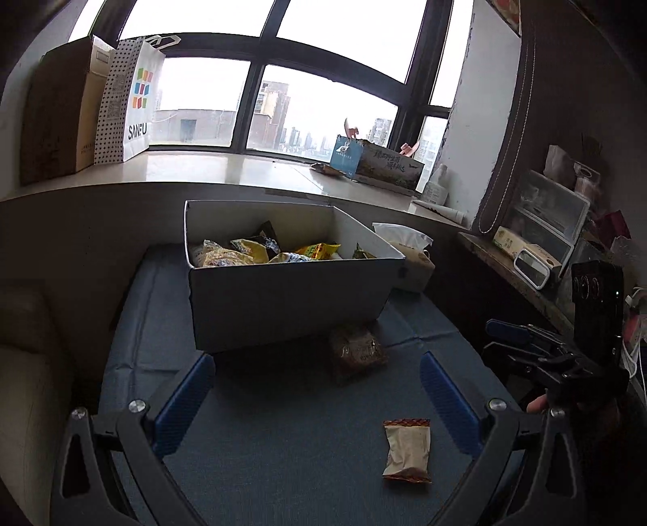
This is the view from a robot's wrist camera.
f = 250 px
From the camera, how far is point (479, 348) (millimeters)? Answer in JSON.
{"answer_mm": 1196}
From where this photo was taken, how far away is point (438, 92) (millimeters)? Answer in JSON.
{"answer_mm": 831}
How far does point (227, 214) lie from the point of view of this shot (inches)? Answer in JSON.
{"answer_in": 15.2}
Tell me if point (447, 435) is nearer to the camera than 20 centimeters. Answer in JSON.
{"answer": false}
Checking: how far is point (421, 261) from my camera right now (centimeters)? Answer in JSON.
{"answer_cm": 48.1}
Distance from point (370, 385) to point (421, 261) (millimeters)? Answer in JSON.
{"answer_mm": 296}
